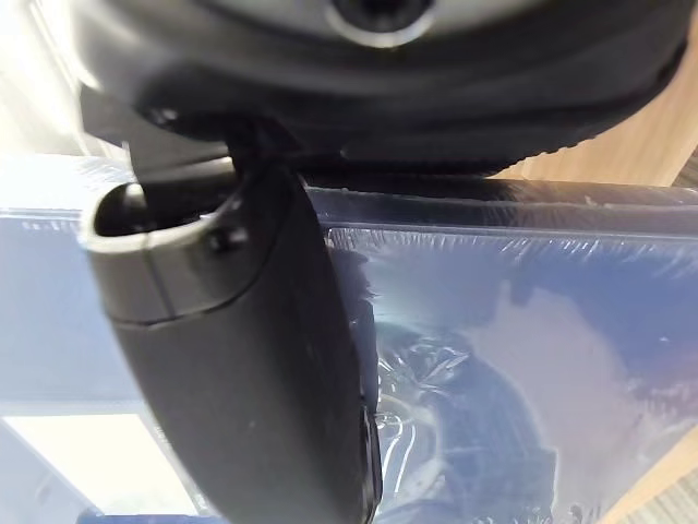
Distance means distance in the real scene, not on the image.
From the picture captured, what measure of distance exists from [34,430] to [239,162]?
11.6 centimetres

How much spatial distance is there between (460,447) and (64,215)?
5.19 inches

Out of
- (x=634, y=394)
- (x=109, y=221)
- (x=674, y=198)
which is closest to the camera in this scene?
(x=109, y=221)

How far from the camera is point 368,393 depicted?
0.339 feet

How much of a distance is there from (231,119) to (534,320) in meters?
0.08

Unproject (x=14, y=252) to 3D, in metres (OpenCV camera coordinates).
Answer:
(-0.072, -0.004, 0.068)

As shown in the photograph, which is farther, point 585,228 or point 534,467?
point 534,467

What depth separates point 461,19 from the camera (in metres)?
0.04

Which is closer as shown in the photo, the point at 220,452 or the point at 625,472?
the point at 220,452

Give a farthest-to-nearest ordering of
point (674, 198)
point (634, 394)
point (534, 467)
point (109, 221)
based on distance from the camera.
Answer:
1. point (534, 467)
2. point (634, 394)
3. point (674, 198)
4. point (109, 221)

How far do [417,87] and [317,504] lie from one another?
0.09 m

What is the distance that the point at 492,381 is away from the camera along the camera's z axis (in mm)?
96

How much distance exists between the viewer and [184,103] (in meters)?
0.05

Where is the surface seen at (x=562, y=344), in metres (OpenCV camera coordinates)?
(0.056, 0.020, 0.089)

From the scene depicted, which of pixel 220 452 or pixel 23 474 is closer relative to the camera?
pixel 220 452

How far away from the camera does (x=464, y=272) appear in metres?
0.07

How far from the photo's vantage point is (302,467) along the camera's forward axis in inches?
2.50

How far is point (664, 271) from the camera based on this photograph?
0.247 ft

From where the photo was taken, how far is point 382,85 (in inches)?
1.83

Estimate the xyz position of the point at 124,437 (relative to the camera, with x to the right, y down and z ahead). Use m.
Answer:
(-0.080, 0.058, 0.113)

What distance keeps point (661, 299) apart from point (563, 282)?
28mm

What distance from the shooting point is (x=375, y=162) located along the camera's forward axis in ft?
0.23

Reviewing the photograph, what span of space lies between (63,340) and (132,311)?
2.47 inches
